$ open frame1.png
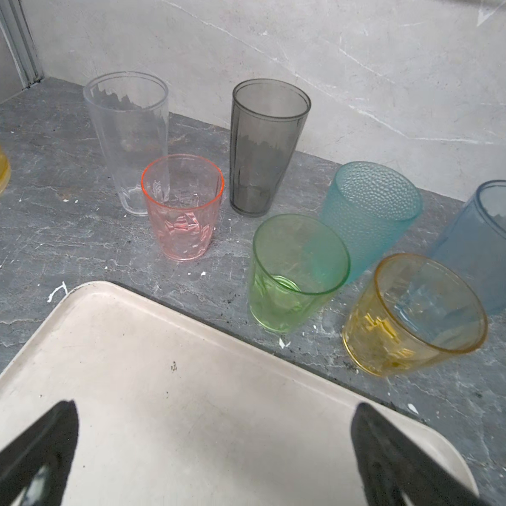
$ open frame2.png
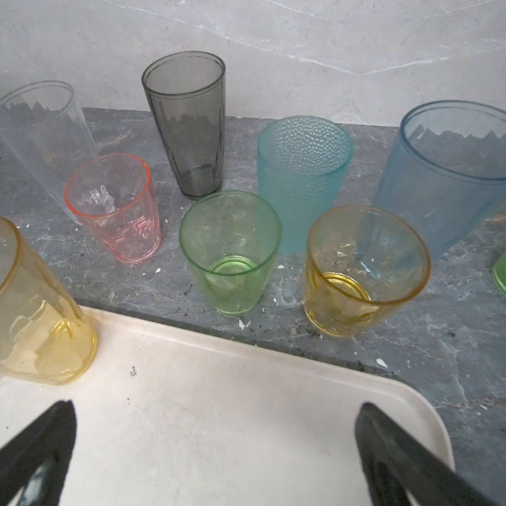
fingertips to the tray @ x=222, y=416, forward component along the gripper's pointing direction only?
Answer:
94 mm
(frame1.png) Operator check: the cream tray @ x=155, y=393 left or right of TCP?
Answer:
left
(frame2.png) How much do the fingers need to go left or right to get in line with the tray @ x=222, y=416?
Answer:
right: 3 mm
